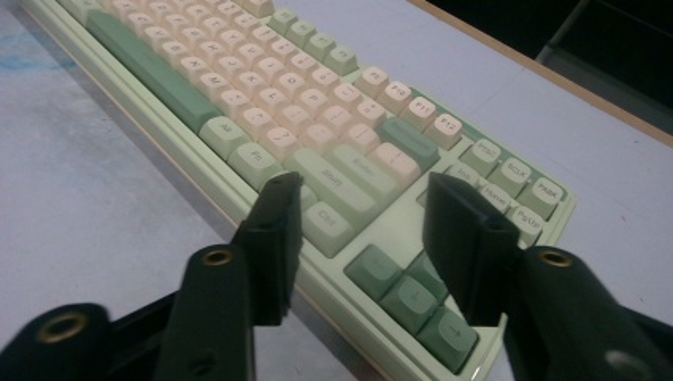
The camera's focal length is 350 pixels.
Has the spot at pixel (632, 270) got more than 300 millimeters of space between it and the camera? no
What distance is the spot at pixel (472, 248) from the camera at? approx. 77 millimeters
depth check: the spot at pixel (127, 215) vs the spot at pixel (548, 178), which is farther the spot at pixel (548, 178)
Which lies at the greater depth: the spot at pixel (615, 202) or the spot at pixel (175, 65)? the spot at pixel (615, 202)
How far off is the spot at pixel (175, 65) from the spot at pixel (548, 178)? approx. 230 millimeters
